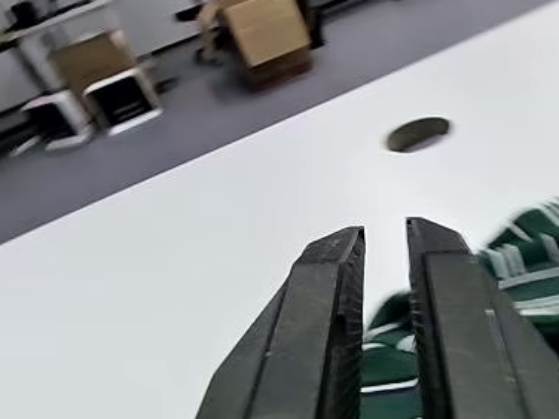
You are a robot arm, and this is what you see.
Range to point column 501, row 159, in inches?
12.1 inches
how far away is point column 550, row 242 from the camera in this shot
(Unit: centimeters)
20.6 centimeters
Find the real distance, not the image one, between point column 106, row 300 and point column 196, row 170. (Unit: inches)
6.6 inches
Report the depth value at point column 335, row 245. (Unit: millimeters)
83 millimeters
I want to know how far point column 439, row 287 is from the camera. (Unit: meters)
0.066 meters
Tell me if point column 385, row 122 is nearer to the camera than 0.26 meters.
nope
